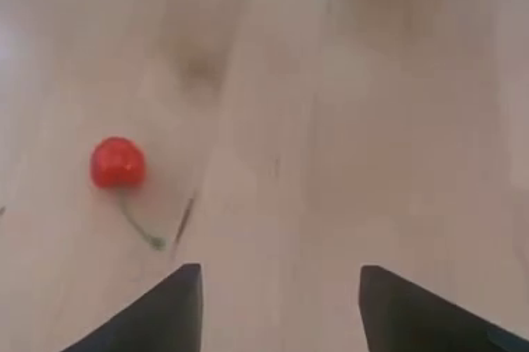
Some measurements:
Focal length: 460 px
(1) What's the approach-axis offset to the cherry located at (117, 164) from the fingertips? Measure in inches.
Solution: Estimated 4.3 inches.
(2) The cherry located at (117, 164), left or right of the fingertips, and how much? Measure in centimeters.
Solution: I'd say 6.4 centimeters left.
